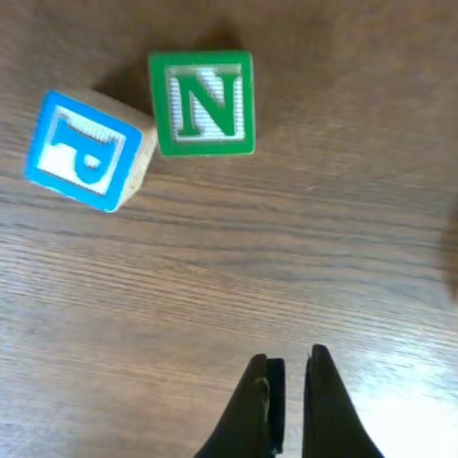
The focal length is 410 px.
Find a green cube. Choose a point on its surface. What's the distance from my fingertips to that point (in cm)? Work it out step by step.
Where the fingertips would meet: pixel (274, 376), depth ≈ 9.5 cm
Green cube: pixel (200, 80), depth ≈ 12.2 cm
Ahead = object depth - fingertip depth = 12.2 - 9.5 = 2.7 cm
Right of the fingertips ≈ -2.2 cm
Down from the fingertips ≈ -7.8 cm
Distance = sqrt(ahead^2 + right^2 + down^2) = sqrt(2.7^2 + (-2.2)^2 + (-7.8)^2) = 8.5 cm
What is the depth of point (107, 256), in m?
0.17
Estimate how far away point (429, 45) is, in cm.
15.0
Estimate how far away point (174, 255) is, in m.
0.17
